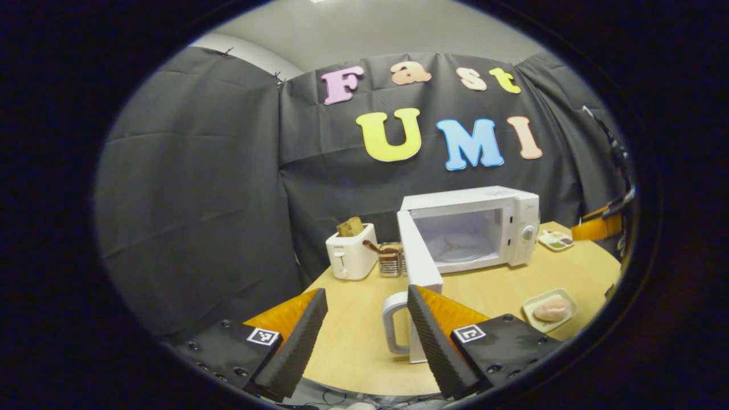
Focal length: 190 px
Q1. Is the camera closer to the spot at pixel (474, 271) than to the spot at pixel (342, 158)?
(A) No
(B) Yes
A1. (B)

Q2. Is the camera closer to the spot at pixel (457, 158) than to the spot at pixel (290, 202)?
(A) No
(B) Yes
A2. (B)

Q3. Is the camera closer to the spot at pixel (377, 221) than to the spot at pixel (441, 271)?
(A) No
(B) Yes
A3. (A)

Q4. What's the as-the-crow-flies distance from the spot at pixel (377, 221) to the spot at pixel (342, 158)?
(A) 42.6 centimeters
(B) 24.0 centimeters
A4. (A)

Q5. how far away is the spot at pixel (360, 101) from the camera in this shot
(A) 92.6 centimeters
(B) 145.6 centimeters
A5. (A)

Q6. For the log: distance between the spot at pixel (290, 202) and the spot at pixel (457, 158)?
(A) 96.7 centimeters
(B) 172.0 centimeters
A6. (A)

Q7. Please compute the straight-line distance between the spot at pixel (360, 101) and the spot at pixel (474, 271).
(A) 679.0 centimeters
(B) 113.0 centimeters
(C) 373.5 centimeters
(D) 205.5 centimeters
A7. (B)

